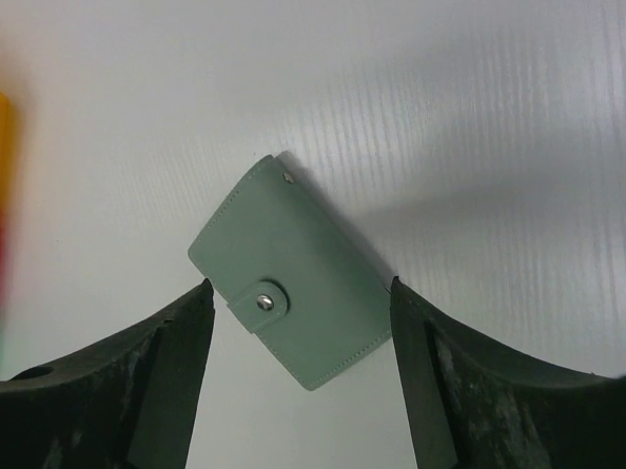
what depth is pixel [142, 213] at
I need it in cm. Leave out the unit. 26.5
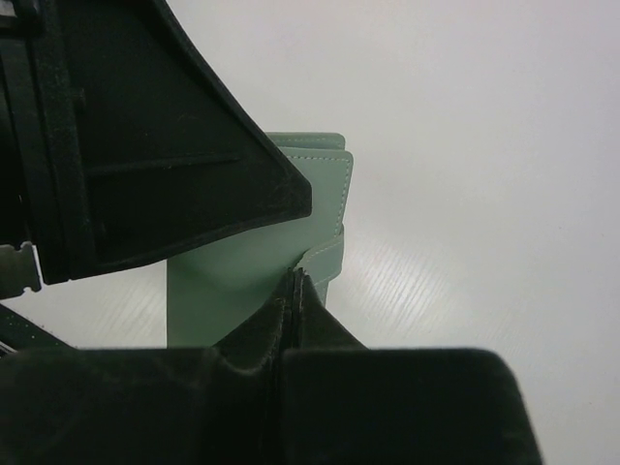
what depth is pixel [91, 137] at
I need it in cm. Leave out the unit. 8.9
